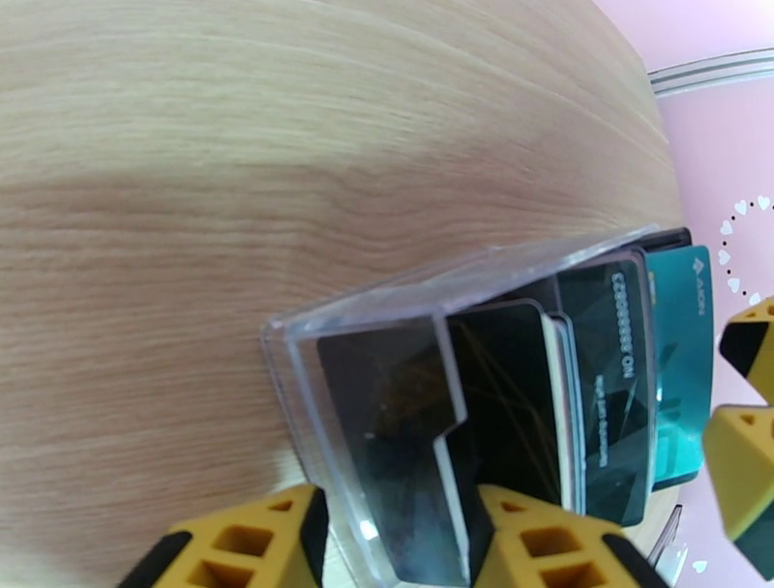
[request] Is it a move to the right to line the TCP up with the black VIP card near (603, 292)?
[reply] Yes
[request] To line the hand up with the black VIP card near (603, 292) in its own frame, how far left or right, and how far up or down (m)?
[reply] 0.050 right; 0.045 up
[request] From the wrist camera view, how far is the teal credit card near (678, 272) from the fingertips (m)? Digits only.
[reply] 0.106
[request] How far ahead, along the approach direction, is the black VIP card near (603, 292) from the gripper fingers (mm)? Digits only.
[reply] 23
